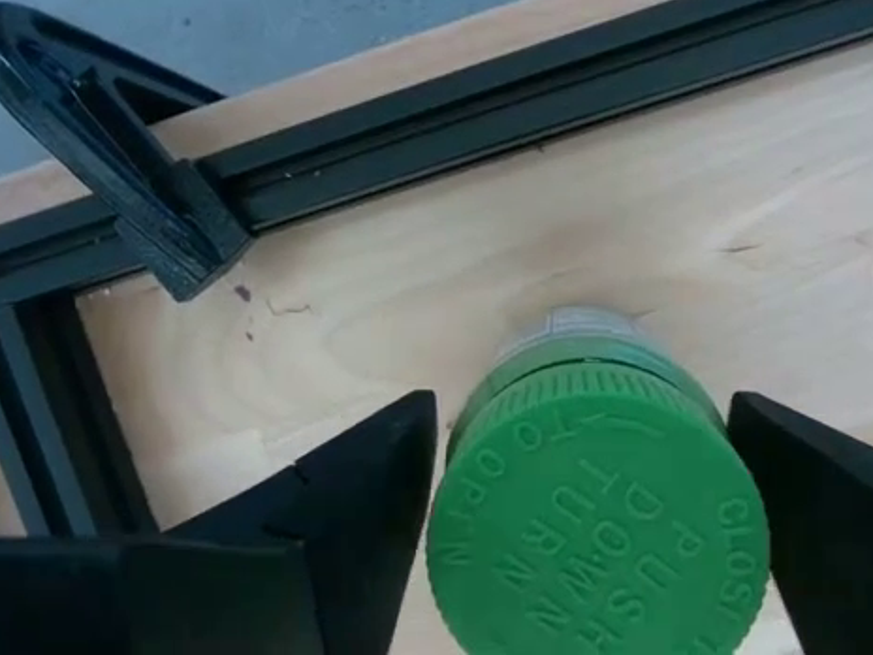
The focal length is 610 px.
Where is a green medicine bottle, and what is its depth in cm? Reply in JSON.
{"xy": [599, 541], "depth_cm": 7.4}
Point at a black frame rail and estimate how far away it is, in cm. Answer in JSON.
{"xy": [753, 23], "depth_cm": 15.0}
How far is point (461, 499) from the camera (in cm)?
7.6
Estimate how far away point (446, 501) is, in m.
0.076
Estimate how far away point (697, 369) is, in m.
0.166
